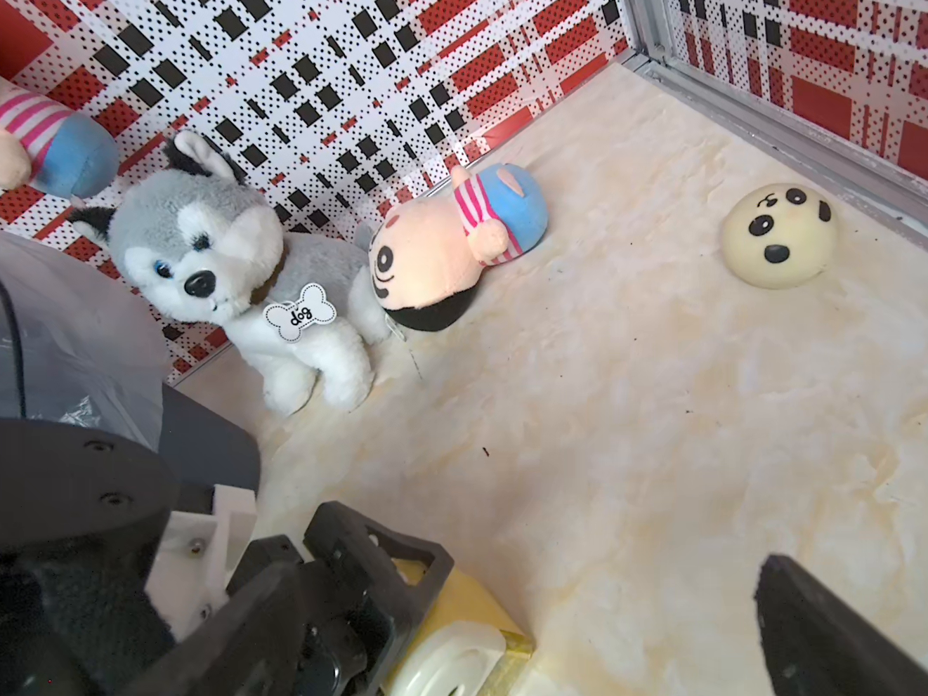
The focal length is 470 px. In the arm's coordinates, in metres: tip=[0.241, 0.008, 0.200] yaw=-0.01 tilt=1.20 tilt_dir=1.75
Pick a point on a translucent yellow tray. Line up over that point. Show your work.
Translucent yellow tray: pixel (499, 683)
Where the gripper would land: (704, 691)
Gap right in the image ≈ -0.098 m
Gap up in the image ≈ 0.004 m
Image right, in the arm's axes = (cos(yaw), sin(yaw)) = (cos(-0.01), sin(-0.01)) = (1.000, -0.010)
Image up, in the arm's axes = (-sin(yaw), cos(yaw)) = (0.010, 1.000)
Move = gap right · image right + gap up · image up = -0.098 · (1.000, -0.010) + 0.004 · (0.010, 1.000) = (-0.098, 0.005) m
New position = tip + move = (0.241, 0.008) + (-0.098, 0.005) = (0.143, 0.013) m
Length of the move = √((-0.098)² + 0.005²) = 0.098 m
Lined up before moving (within 0.02 m)? 0.098 ≥ 0.02, so no
